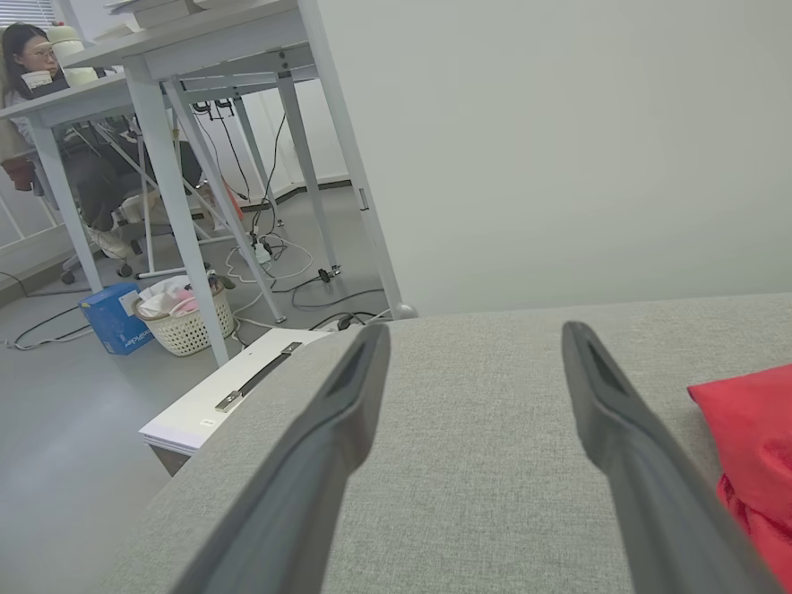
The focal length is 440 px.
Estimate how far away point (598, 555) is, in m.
0.217
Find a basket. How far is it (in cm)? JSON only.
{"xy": [176, 330], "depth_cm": 126.8}
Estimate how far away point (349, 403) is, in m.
0.079
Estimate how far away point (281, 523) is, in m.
0.060
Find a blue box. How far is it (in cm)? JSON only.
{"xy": [109, 305], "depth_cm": 135.4}
